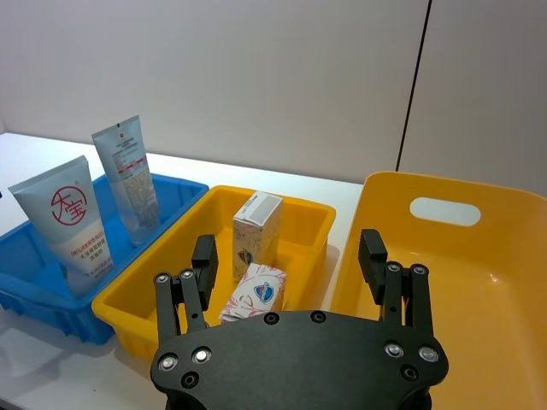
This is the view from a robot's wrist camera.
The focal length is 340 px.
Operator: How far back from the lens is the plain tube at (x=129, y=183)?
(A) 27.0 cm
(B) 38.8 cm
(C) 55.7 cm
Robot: B
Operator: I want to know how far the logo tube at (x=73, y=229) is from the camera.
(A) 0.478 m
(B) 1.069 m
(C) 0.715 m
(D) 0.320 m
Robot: D
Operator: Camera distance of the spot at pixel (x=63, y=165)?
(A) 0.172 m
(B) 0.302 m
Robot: B
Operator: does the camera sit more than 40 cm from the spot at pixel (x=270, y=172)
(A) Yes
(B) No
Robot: A
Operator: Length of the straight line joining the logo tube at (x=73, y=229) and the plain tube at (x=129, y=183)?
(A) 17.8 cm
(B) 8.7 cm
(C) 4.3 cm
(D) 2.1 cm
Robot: B
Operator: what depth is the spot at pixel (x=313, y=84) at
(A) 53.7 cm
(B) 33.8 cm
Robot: A
